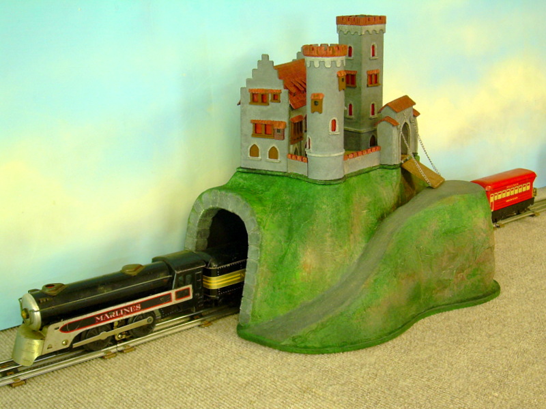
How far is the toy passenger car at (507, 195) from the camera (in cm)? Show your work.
Edge pixels: (471, 181), (533, 203)
True size: about 10.6 cm
Size in the image = sqrt((533 - 471)^2 + (203 - 181)^2) = 66 px
Focal length: about 790 px
Depth = focal length * true size / size in the image = 790 * 10.6 / 66 = 126.9 cm
